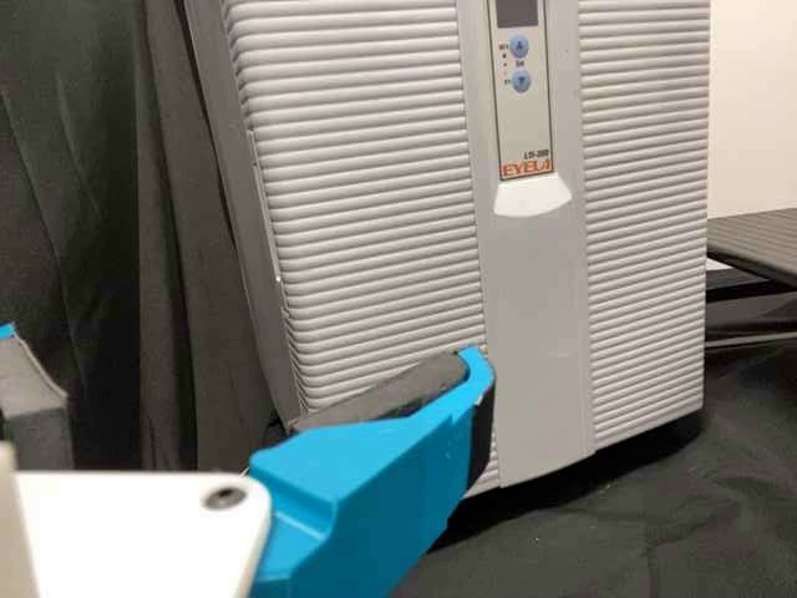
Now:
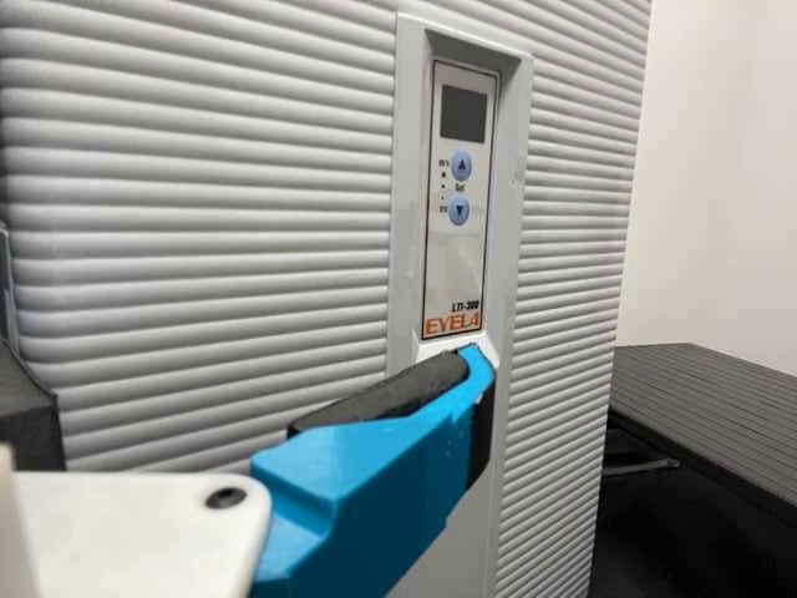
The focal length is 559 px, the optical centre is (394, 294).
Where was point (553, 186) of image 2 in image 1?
[612, 48]
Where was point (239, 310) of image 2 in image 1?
[367, 163]
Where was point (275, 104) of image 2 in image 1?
[373, 30]
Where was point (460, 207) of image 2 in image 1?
[521, 78]
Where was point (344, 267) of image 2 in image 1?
[433, 131]
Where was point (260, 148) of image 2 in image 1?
[368, 60]
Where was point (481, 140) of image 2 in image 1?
[534, 21]
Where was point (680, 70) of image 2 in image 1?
out of view
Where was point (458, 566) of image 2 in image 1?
[554, 351]
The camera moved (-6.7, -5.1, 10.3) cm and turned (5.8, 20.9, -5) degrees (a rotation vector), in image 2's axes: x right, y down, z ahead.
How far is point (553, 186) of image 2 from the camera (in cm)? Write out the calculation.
In image 1: (612, 48)
Lens distortion: small
Corrected for the turn = (612, 48) rotated by (-5.8, -20.9, 5) degrees = (410, 137)
Disparity in x = 410 − 553 = -143 px
Pixels from centre = 410 − 394 = 16 px
Depth = (focal length × move right − pixels from centre × move ahead) ÷ disparity = (559 × (-6.7) − 16 × 10.3) ÷ (-143) = (-3745.3 − 164.8) ÷ (-143) = -3910.1 ÷ (-143) = 27.3 cm
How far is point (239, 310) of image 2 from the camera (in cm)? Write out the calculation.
In image 1: (367, 163)
Lens distortion: small
Corrected for the turn = (367, 163) rotated by (-5.8, -20.9, 5) degrees = (162, 202)
Disparity in y = 202 − 310 = -108 px
Pixels from centre = 202 − 294 = -92 px
Depth = (focal length × move down − pixels from centre × move ahead) ÷ disparity = (559 × (-5.1) − (-92) × 10.3) ÷ (-108) = (-2850.9 − (-947.6)) ÷ (-108) = -1903.3 ÷ (-108) = 17.6 cm
